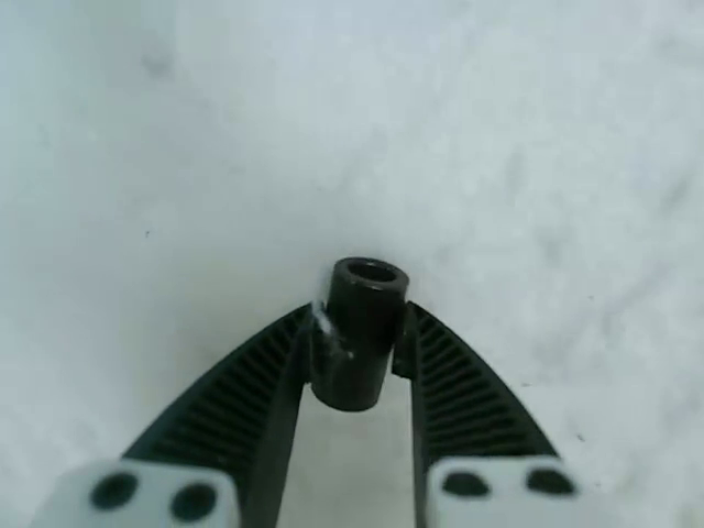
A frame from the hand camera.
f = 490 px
- From the camera's point of view, is the spot at pixel (391, 274) more than 6cm away?
- Yes
- From the camera's point of view, is the spot at pixel (265, 109) more than 6cm away?
- Yes
- From the camera's point of view, is the short black sleeve located at (360, 331) more than 20cm away?
- No
- From the camera's point of view, is the spot at pixel (483, 323) more than 20cm away?
- No
